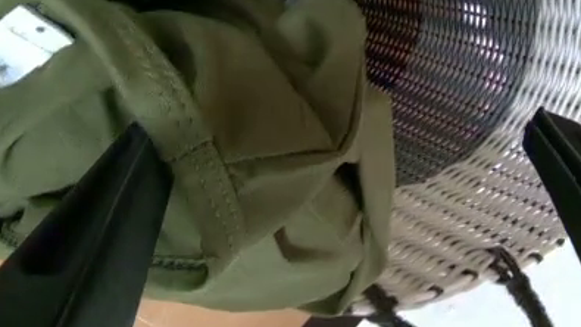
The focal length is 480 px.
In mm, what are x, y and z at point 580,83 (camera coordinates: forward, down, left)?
(467, -81, -294)

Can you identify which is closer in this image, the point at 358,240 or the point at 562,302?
the point at 358,240

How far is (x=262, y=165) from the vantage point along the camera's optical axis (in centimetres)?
14.6

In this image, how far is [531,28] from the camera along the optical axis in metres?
0.493

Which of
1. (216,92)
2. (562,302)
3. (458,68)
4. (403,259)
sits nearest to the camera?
(216,92)

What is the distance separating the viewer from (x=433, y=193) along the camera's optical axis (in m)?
0.461

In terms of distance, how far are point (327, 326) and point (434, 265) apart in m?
0.591

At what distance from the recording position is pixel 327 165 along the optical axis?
15.8cm

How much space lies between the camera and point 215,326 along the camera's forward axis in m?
0.783

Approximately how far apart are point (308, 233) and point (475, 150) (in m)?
0.385

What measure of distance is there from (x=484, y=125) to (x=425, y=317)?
1.354ft

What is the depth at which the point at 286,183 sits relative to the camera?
0.152 metres

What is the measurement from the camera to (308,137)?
15.7 cm

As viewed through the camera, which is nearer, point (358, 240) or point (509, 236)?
point (358, 240)

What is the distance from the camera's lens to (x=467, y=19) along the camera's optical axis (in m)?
0.549

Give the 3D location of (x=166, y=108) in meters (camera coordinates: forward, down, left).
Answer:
(0.129, -0.015, 0.032)

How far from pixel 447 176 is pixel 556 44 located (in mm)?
177

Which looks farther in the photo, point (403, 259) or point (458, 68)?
point (458, 68)

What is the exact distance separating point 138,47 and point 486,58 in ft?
1.640

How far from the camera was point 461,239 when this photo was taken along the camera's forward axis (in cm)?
37.2

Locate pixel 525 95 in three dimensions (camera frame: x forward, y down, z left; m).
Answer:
(0.510, -0.075, -0.258)

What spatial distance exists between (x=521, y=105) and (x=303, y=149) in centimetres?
43.6

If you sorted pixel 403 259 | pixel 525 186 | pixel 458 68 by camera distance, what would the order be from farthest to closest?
pixel 458 68 > pixel 525 186 > pixel 403 259
